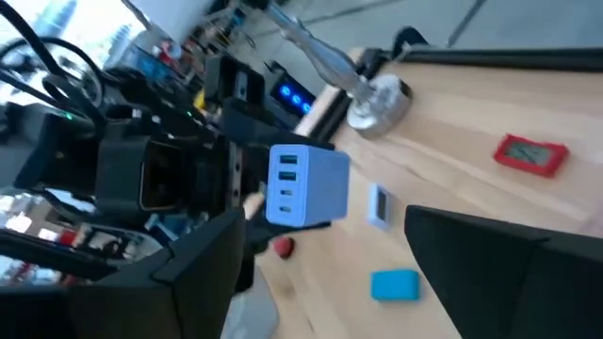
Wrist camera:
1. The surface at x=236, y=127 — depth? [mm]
approximately 217 mm
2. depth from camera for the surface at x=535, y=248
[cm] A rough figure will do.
approximately 6 cm
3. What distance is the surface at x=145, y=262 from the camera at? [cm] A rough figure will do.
approximately 7 cm
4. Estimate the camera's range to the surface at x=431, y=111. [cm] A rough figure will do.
approximately 50 cm
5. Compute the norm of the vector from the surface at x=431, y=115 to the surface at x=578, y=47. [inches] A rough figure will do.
approximately 7 in
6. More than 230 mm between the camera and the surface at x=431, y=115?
yep
